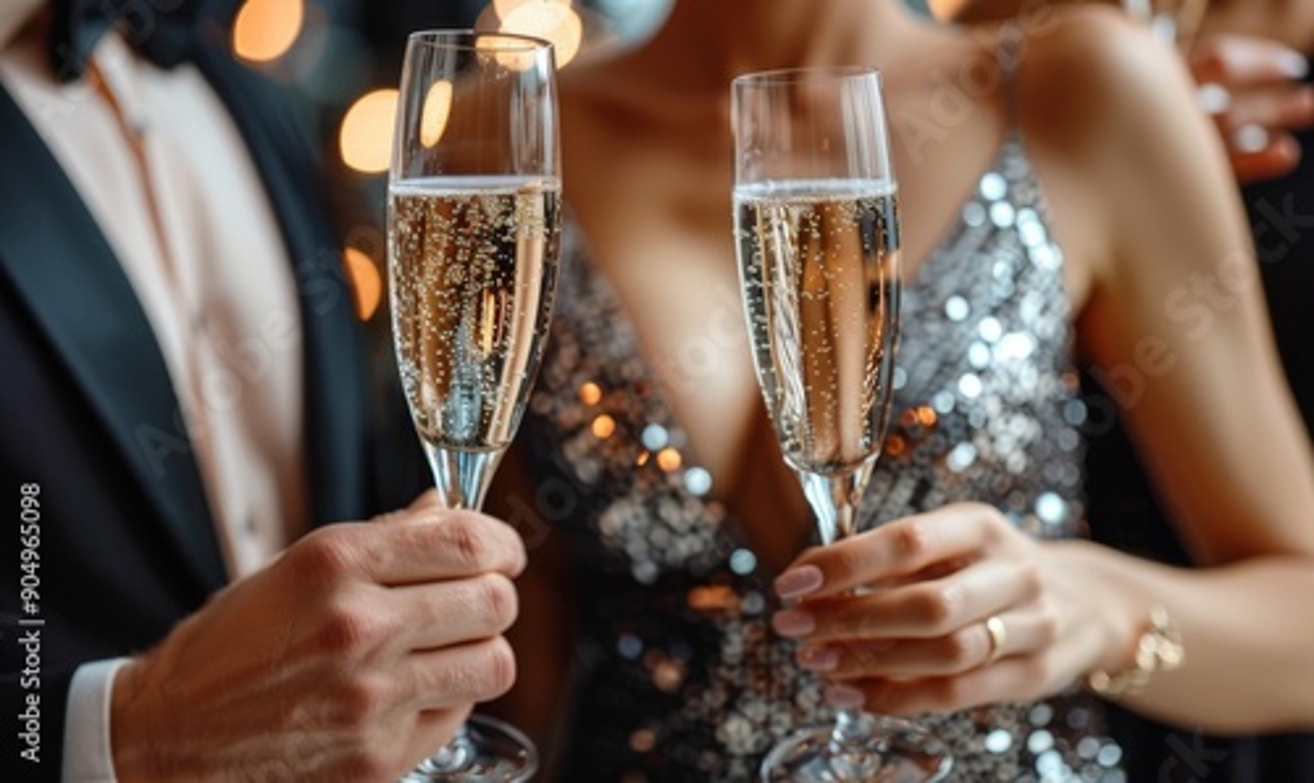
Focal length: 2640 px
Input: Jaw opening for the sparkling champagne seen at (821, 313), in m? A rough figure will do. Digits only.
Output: 0.05
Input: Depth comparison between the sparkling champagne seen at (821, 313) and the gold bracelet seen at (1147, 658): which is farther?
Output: gold bracelet
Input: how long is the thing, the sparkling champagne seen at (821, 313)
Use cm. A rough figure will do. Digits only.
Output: 9
